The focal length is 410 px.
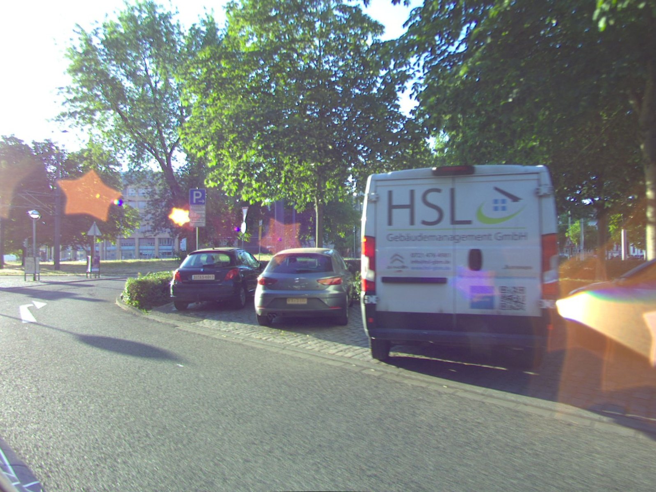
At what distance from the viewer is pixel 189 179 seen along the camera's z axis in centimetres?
3437

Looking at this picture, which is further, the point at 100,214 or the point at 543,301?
the point at 100,214

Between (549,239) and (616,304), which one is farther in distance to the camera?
(616,304)

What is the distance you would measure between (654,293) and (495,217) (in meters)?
2.36

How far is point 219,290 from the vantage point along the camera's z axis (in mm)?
9320

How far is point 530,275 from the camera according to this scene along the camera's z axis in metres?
4.13

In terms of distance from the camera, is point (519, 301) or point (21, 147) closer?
point (519, 301)

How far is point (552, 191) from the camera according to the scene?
408 centimetres

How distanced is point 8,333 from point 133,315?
2.50 metres

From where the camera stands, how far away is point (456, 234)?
14.1ft

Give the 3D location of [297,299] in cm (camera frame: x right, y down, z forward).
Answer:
(-54, 91, 711)

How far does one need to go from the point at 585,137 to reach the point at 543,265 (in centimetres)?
732

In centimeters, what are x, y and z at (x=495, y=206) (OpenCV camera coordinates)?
(173, -40, 424)

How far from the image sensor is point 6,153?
47851 mm

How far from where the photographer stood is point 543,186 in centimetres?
418

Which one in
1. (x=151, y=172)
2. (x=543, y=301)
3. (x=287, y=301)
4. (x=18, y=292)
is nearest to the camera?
(x=543, y=301)

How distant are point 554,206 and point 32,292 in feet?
59.8

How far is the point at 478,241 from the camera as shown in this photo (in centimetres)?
427

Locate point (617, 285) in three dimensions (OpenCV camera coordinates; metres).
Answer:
(3.75, 0.49, 5.35)

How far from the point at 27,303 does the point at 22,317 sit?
133 inches

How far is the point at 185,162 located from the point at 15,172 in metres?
19.9

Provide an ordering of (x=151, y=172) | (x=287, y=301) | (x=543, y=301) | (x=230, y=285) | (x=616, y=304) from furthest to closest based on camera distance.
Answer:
(x=151, y=172) > (x=230, y=285) > (x=287, y=301) > (x=616, y=304) > (x=543, y=301)

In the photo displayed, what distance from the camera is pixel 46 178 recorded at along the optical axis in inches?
1579
